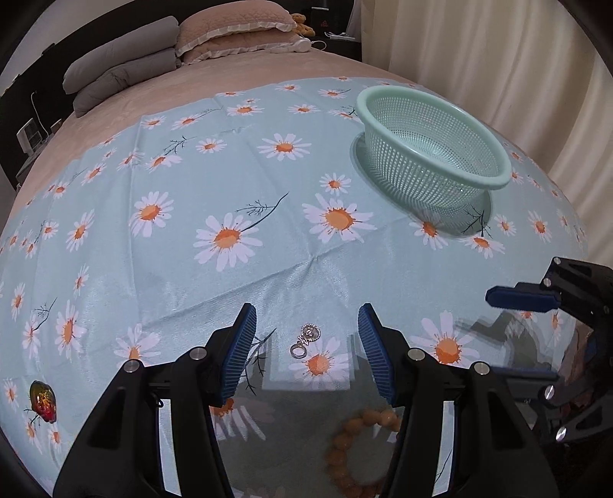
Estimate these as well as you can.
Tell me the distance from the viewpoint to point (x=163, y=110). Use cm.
39.2 centimetres

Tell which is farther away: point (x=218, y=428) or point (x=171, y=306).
Point (x=171, y=306)

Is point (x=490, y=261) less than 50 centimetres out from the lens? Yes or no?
Yes

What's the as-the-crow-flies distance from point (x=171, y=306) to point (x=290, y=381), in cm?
10.6 centimetres

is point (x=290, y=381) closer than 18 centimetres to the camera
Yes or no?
Yes

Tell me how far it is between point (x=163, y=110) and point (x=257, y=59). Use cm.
56.6 centimetres

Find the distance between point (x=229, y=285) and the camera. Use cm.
17.4 centimetres

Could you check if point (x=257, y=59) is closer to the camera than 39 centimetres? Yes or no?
No

